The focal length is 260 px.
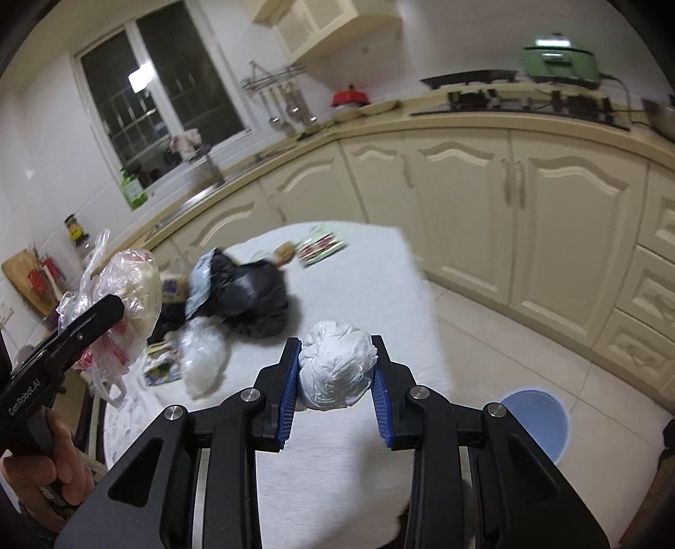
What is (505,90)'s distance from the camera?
0.475 metres

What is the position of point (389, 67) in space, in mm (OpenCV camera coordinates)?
(337, -1209, 1121)

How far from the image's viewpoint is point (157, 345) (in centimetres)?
31.5

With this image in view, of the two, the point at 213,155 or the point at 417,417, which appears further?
the point at 213,155

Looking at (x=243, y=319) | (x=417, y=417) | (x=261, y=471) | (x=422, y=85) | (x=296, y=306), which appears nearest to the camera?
(x=417, y=417)

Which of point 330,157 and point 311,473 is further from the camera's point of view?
point 330,157

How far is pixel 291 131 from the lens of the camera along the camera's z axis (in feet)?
4.958

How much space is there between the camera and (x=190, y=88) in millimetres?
1130

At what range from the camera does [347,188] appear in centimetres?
121.3

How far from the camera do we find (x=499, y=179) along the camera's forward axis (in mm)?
598

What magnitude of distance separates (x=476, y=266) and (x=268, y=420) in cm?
102.1

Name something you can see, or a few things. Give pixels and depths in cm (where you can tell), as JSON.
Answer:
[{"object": "worktop", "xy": [371, 270], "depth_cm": 30.8}, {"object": "balled white bag", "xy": [337, 372], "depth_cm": 9.1}, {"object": "blue bin", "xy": [538, 420]}]

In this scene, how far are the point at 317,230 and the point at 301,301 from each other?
0.139m

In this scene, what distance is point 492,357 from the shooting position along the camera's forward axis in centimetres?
81.5

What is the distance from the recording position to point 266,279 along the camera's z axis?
276mm

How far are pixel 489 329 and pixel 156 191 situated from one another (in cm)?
183.3

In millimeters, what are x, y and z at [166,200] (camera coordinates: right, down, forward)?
(-958, -444, 1258)

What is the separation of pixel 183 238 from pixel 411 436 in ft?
3.461
